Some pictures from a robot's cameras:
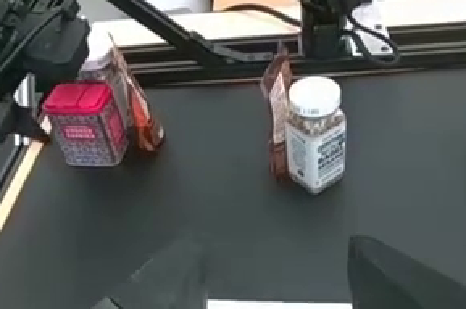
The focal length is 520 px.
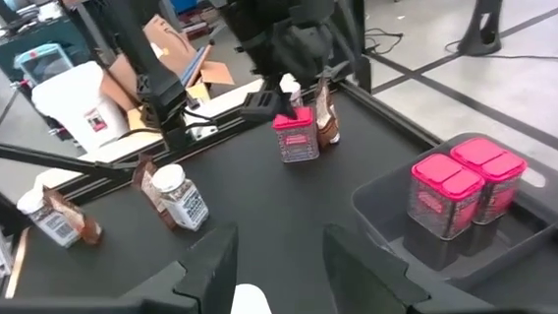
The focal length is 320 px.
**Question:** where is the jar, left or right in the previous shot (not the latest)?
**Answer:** right

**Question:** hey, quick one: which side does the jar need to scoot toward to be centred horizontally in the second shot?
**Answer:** right

